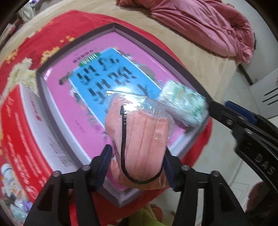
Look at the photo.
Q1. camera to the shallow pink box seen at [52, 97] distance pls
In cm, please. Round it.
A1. The shallow pink box seen at [52, 97] lies at roughly 16 centimetres from the camera.

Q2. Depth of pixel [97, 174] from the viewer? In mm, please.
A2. Relative to the camera, pixel [97, 174] sits at a depth of 71 millimetres.

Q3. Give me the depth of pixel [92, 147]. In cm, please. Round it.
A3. Pixel [92, 147] is at a depth of 15 centimetres.

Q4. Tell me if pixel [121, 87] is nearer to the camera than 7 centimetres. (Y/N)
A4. N.

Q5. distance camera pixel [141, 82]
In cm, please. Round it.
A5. Pixel [141, 82] has a depth from the camera of 18 centimetres.

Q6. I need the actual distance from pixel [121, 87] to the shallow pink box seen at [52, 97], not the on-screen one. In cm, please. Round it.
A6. Pixel [121, 87] and the shallow pink box seen at [52, 97] sit about 14 centimetres from each other.

